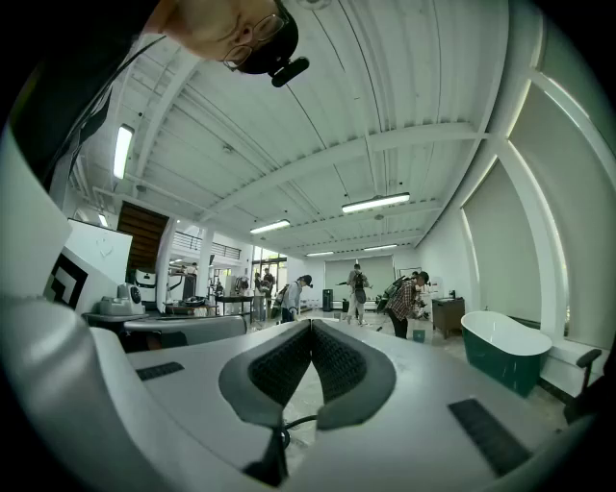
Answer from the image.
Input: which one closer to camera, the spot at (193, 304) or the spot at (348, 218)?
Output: spot at (193, 304)
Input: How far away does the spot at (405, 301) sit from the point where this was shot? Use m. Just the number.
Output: 2.07
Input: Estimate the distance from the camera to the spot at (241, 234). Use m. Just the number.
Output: 4.42
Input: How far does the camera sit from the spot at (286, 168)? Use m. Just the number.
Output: 2.02
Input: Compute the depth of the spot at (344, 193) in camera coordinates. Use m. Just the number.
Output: 2.72
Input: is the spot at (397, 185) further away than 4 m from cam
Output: no
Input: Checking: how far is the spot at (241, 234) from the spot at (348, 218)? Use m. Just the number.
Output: 3.34
